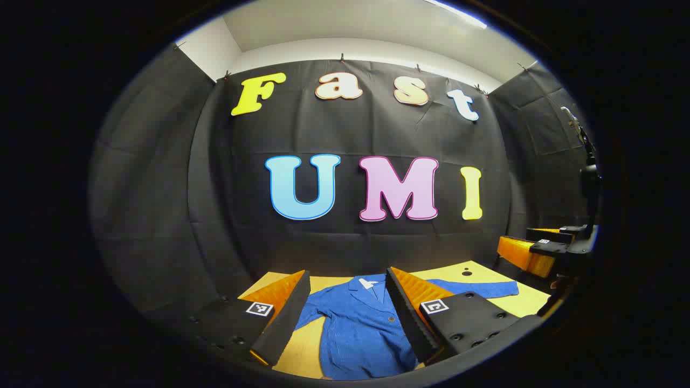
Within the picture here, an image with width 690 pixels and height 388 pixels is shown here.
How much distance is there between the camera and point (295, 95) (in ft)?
2.170

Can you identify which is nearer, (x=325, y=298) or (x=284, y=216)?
(x=325, y=298)

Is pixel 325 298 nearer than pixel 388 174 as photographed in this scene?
Yes

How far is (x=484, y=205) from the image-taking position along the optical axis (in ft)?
2.168

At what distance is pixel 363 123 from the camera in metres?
0.679

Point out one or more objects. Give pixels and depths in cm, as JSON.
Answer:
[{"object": "table", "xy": [474, 269], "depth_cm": 60.2}]

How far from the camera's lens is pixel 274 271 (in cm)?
70.0

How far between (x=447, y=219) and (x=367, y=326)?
0.588 meters

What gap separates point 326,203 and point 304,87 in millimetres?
655

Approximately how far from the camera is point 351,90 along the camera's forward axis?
67.3 cm

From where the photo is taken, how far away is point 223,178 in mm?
647

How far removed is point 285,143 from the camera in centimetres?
66.0

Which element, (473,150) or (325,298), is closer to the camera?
(325,298)

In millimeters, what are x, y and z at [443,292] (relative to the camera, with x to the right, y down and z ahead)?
(64, 69, 81)

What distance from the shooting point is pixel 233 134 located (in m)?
0.644

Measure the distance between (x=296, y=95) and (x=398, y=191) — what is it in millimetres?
686

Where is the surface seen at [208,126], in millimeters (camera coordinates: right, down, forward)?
(-697, -416, 603)

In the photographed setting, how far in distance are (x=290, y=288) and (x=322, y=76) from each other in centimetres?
97.5
